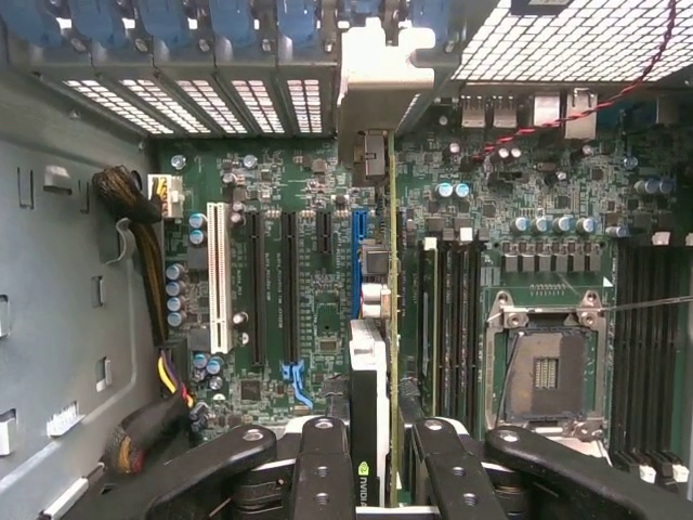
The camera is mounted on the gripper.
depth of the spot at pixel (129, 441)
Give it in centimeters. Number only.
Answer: 19.0
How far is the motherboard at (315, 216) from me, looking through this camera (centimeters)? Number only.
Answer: 25.3
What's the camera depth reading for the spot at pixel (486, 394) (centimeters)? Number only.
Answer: 26.3
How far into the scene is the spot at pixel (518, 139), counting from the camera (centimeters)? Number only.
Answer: 25.1
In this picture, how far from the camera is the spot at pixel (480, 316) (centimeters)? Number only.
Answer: 26.0
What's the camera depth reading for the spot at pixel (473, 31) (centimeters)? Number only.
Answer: 15.9
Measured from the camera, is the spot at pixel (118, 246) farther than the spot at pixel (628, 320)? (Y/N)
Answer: N
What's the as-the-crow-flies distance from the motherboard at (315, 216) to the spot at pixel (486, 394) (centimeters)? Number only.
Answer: 15.2
